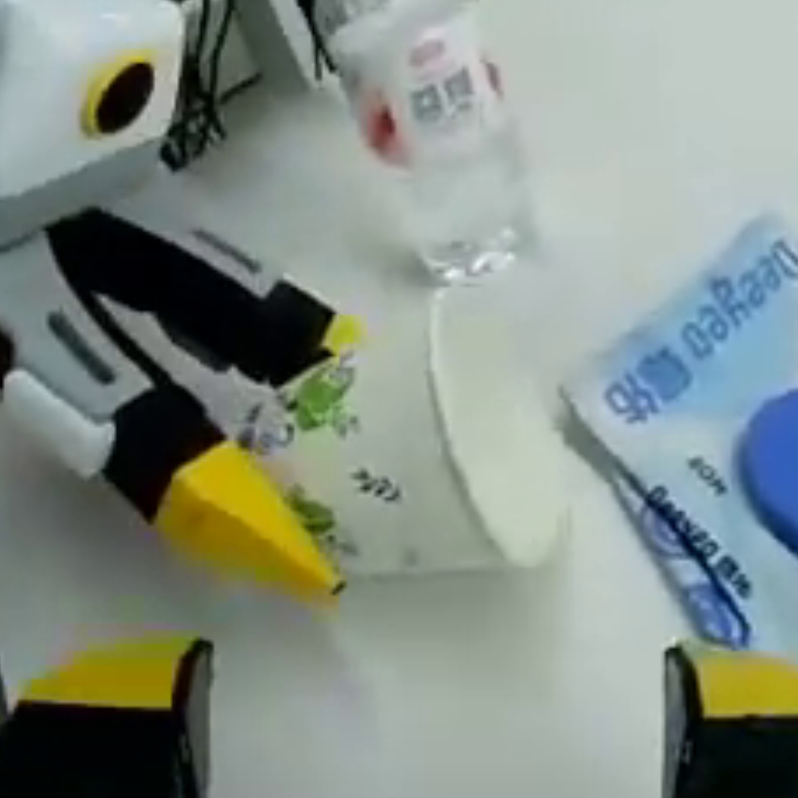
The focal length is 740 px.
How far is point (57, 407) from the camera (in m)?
0.158
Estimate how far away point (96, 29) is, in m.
0.158
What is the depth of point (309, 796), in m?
0.170
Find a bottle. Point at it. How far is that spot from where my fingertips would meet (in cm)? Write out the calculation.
Where the fingertips would meet: at (490, 625), depth ≈ 12.8 cm
Bottle: at (400, 26), depth ≈ 23.8 cm
Ahead = object depth − fingertip depth = 23.8 − 12.8 = 11.0 cm
Right of the fingertips ≈ -2.1 cm
Down from the fingertips ≈ -15.7 cm
Total distance = √(ahead² + right² + down²) = √(11.0² + (-2.1)² + (-15.7)²) = 19.3 cm
